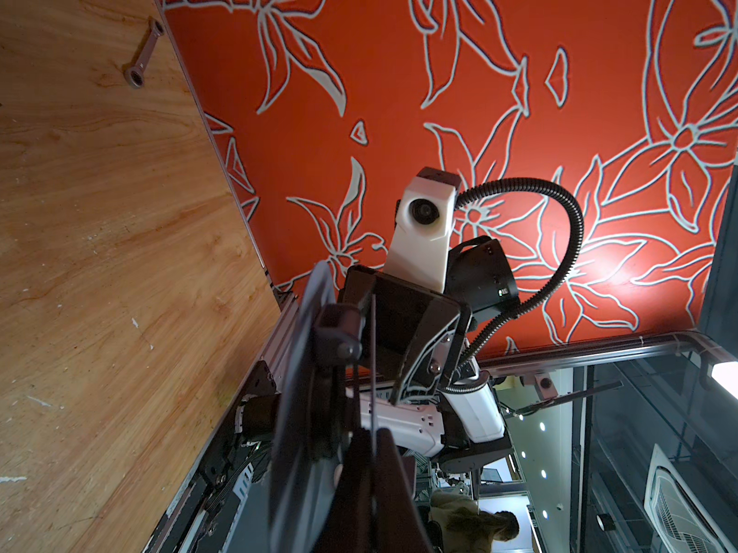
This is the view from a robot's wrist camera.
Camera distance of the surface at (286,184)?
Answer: The surface at (286,184) sits about 66.2 cm away.
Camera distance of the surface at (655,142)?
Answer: The surface at (655,142) sits about 56.0 cm away.
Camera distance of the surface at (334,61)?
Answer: The surface at (334,61) sits about 55.6 cm away.
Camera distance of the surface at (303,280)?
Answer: The surface at (303,280) sits about 76.1 cm away.
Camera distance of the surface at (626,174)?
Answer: The surface at (626,174) sits about 58.8 cm away.
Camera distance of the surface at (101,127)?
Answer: The surface at (101,127) sits about 35.3 cm away.
